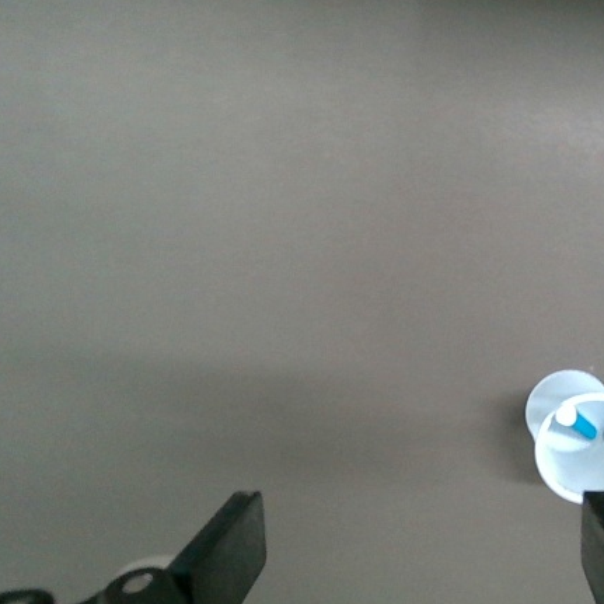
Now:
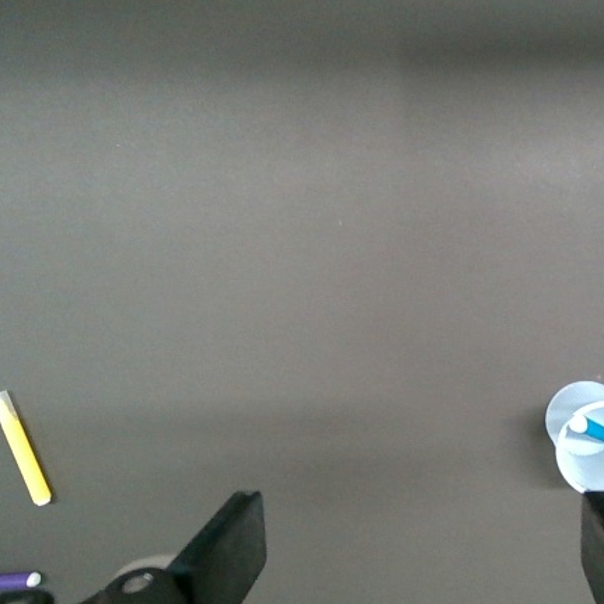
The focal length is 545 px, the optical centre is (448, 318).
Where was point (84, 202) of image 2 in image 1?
[31, 86]
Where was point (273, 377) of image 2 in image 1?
[229, 320]
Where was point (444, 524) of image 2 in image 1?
[399, 508]
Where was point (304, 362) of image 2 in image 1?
[266, 307]
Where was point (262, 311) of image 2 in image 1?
[226, 243]
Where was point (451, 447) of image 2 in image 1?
[418, 424]
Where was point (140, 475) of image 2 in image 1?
[63, 411]
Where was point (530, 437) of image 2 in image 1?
[506, 425]
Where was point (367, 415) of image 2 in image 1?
[330, 376]
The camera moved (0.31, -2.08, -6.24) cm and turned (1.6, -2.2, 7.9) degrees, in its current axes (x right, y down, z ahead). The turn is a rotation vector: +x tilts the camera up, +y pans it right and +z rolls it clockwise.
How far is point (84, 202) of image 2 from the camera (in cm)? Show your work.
Same point in image 1: (31, 86)
Lens distortion: small
Without the rotation = (31, 86) rotated by (-1.6, 2.2, -7.9) degrees = (42, 166)
Shift in x = 42 − 84 = -42 px
Pixels from centre = 42 − 448 = -406 px
Depth = (focal length × move right − pixels from centre × move ahead) / shift = (545 × 0.31 − (-406) × (-6.24)) / (-42) = (168.95 − 2533.44) / (-42) = -2364.49 / (-42) = 56.3 cm
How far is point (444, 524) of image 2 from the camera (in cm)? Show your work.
Same point in image 1: (399, 508)
Lens distortion: small
Without the rotation = (399, 508) rotated by (-1.6, 2.2, -7.9) degrees = (447, 528)
Shift in y = 528 − 524 = 4 px, too small to triangulate
Depth by eye ≈ 59.4 cm
